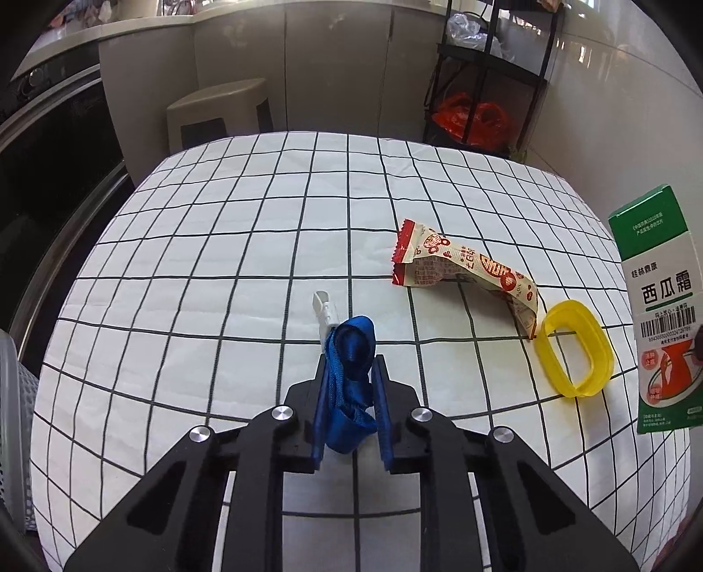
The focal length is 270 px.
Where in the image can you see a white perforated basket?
[13,418]

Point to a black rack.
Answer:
(496, 63)

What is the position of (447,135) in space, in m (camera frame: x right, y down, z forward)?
(0.273, -0.451, 0.636)

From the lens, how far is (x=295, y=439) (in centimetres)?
7.0

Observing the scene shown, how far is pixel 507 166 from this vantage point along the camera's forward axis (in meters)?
0.31

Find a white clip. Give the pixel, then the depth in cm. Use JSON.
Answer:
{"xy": [324, 310], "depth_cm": 14.6}

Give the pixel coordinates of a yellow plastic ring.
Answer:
(576, 348)

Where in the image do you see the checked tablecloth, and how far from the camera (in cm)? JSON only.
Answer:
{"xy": [211, 264], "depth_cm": 17.6}

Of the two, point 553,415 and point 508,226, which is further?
point 508,226

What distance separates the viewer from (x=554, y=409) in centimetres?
12.3

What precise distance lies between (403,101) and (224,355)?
100.2 centimetres

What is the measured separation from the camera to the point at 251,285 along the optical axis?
167 mm

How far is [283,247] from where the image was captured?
0.19m

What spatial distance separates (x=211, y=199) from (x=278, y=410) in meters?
0.22

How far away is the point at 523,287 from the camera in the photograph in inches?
5.31

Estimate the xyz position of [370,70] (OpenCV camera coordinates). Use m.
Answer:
(0.061, -0.764, 0.683)

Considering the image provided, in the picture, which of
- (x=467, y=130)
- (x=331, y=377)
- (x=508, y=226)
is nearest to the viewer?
(x=331, y=377)

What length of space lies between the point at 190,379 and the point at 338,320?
92 millimetres

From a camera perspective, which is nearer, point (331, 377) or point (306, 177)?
point (331, 377)

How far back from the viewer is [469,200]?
0.24 metres

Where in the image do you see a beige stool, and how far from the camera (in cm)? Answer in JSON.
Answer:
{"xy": [220, 115], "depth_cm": 52.8}

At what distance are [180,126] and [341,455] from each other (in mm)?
834

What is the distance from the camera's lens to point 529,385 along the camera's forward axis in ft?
0.44
